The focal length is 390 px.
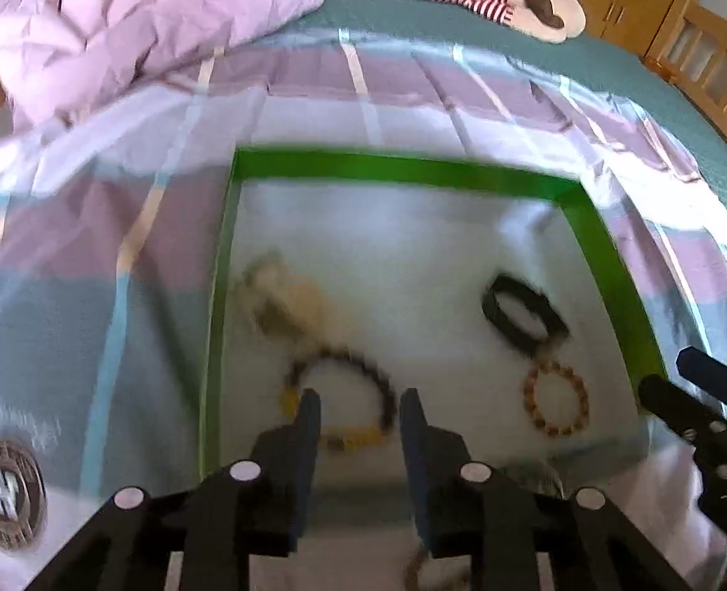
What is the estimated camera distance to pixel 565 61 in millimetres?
703

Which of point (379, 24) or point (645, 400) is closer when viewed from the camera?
point (645, 400)

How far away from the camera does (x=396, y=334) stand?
0.260 meters

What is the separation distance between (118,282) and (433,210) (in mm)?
248

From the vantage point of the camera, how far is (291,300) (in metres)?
0.198

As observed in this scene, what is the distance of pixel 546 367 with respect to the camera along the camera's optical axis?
264 mm

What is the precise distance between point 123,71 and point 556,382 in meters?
0.537

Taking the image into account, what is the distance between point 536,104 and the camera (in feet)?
1.652

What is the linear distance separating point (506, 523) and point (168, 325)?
0.775 ft

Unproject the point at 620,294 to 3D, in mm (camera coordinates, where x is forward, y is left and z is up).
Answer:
(242, -192, 2)

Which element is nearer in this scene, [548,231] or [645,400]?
[645,400]

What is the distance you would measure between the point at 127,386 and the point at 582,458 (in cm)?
31.8

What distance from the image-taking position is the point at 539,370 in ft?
0.856

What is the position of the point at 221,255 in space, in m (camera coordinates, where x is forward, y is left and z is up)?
(0.194, 0.075, 0.022)

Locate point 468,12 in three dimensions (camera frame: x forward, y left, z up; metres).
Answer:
(0.762, -0.270, 0.724)

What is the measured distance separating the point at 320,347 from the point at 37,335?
217 millimetres

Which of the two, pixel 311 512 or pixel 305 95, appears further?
pixel 305 95

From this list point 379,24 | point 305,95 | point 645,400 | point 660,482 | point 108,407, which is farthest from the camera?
point 379,24

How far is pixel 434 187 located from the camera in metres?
0.282

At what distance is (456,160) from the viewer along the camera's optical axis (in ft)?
0.859

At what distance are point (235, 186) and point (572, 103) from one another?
597 mm

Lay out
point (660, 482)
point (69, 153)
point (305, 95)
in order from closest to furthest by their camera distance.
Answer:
point (660, 482) < point (69, 153) < point (305, 95)

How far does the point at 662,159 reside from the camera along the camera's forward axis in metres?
0.513
